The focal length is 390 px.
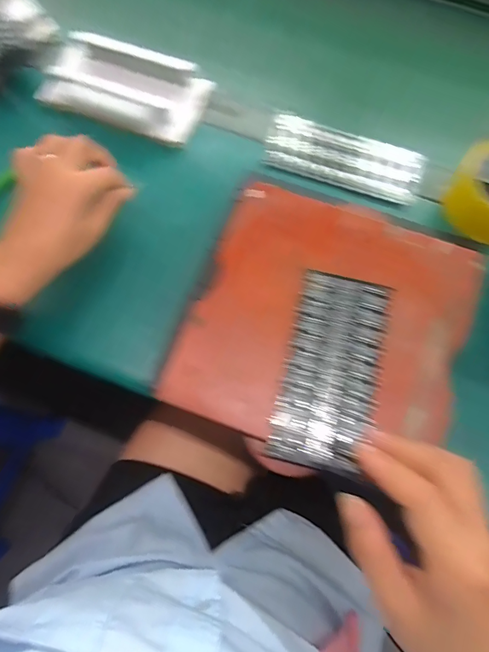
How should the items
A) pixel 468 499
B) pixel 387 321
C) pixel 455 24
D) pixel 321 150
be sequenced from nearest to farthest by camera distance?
pixel 468 499, pixel 387 321, pixel 321 150, pixel 455 24

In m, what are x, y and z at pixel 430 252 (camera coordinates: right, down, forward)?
(0.173, -0.068, 0.362)

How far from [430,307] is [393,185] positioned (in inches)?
6.38

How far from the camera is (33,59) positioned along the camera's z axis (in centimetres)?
45.7

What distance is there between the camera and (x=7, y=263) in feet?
1.03

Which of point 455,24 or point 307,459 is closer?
point 307,459

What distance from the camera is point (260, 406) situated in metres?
0.33

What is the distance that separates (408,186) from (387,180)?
2.3cm

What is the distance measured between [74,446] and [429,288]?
0.94m

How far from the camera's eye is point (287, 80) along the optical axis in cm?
61.0

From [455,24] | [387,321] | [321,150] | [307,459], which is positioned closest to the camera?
[307,459]

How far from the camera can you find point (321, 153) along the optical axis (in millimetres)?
439

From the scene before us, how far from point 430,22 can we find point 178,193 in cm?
45.7

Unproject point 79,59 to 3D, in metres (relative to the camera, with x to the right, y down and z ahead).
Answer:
(-0.197, -0.318, 0.464)

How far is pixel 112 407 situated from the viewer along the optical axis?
1.03m

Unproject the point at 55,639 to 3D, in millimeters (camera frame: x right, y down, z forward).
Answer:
(-106, 176, 217)

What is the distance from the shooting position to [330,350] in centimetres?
33.1

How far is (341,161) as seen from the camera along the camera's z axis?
437mm

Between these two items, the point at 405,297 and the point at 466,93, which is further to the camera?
the point at 466,93

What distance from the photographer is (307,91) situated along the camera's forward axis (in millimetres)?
619

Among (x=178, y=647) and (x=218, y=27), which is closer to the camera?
(x=178, y=647)

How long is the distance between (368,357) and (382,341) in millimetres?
21

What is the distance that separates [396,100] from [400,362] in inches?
18.97
